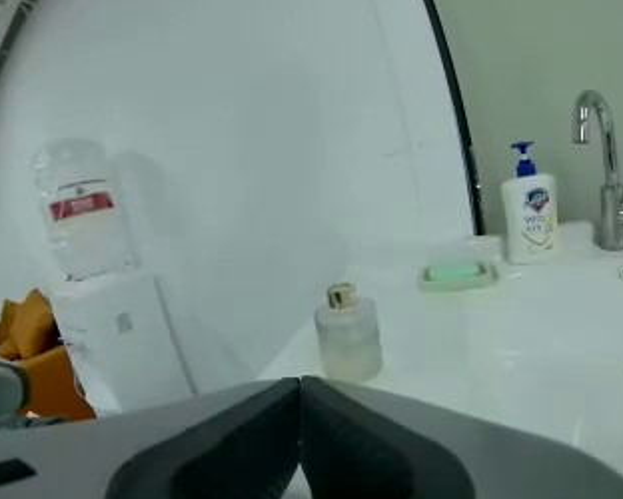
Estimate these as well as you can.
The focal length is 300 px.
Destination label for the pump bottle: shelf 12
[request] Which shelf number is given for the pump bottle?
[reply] The pump bottle should go on shelf 12.
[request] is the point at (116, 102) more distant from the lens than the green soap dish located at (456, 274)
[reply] yep
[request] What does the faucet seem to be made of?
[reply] It seems to be made of shiny, polished metal.
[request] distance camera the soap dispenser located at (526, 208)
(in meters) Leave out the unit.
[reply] 0.433
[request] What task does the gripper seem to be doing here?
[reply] Handling items by a sink
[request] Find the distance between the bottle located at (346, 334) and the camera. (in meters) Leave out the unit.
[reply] 0.297
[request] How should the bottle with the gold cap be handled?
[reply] Grip gently and keep it upright
